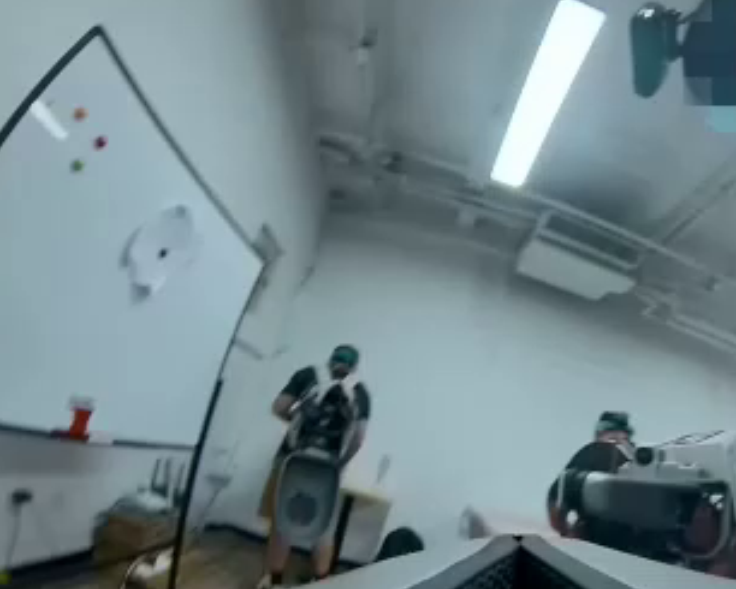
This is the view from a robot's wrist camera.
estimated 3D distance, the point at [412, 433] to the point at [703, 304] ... 3.38 m.
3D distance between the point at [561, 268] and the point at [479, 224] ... 0.97 m.
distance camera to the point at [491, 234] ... 3.45 m.
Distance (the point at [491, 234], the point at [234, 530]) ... 3.44 m.
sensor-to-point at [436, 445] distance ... 2.81 m.
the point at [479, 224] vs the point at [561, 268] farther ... The point at [479, 224].
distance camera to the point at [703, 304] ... 2.78 m.
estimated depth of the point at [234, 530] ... 2.66 m.
